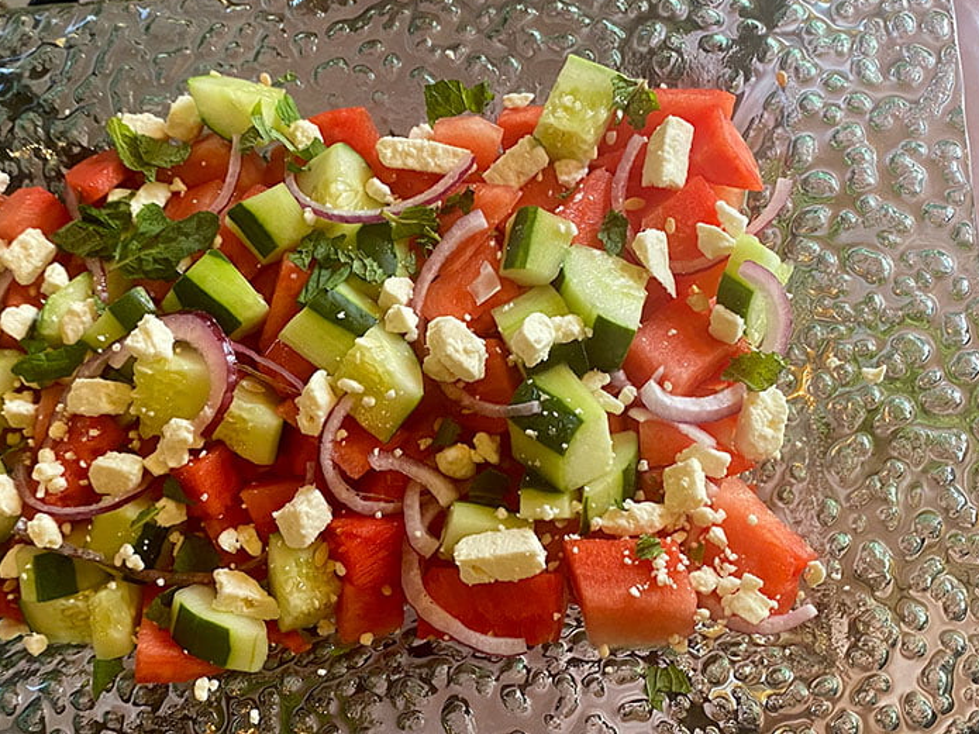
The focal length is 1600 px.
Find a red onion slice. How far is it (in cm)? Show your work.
Location: (386, 207)
Edges: (303, 207), (469, 176)
Span in pixels = sqrt((469 - 303)^2 + (207 - 176)^2) = 169 px
True span ≈ 5.9 cm
Depth = focal length * true span / span in pixels = 1600 * 5.9 / 169 = 55.9 cm
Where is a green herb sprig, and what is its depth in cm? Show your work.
Location: (140, 238)
Edges: (52, 235), (216, 238)
Span in pixels = sqrt((216 - 52)^2 + (238 - 235)^2) = 164 px
True span ≈ 5.8 cm
Depth = focal length * true span / span in pixels = 1600 * 5.8 / 164 = 56.6 cm
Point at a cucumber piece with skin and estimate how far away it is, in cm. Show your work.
Location: (605, 300)
Edges: (583, 245), (621, 365)
Span in pixels = sqrt((621 - 583)^2 + (365 - 245)^2) = 126 px
True span ≈ 4.2 cm
Depth = focal length * true span / span in pixels = 1600 * 4.2 / 126 = 53.3 cm
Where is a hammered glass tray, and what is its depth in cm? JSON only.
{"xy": [412, 709], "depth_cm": 53.7}
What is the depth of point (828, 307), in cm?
55.8
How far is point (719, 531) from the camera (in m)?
0.529
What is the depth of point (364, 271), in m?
0.553
